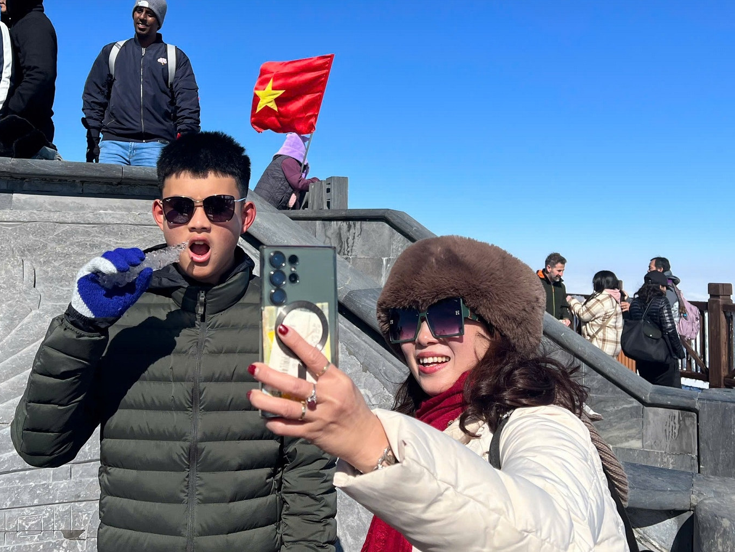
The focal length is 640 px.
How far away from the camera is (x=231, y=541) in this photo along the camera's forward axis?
197 cm

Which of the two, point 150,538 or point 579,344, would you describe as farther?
point 579,344

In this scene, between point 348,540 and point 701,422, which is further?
point 701,422

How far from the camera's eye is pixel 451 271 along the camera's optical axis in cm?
173

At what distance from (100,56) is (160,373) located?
204 inches

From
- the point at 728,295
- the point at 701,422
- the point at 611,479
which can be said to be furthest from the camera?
the point at 728,295

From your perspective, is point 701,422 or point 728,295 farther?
point 728,295

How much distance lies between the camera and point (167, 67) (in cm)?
598

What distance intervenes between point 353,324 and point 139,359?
105 inches

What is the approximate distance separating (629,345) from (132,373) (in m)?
7.70

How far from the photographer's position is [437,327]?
1714 mm

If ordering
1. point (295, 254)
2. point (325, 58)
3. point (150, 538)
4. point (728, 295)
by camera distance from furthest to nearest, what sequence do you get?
point (728, 295), point (325, 58), point (150, 538), point (295, 254)

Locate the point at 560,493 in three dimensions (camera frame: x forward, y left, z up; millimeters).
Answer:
(1164, -338, -383)

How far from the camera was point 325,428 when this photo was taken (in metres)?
0.99

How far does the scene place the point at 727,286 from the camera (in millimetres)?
13175

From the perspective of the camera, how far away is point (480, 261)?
1.75m

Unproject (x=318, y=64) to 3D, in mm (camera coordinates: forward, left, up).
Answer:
(9994, 781, 3318)

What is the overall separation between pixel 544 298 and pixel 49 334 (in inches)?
54.4

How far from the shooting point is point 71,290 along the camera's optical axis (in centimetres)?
435

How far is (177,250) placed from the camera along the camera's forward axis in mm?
1979

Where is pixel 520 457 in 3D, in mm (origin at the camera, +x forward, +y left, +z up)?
(1258, -291, -349)

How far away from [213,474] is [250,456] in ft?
0.43

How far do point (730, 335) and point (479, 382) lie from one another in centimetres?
1335
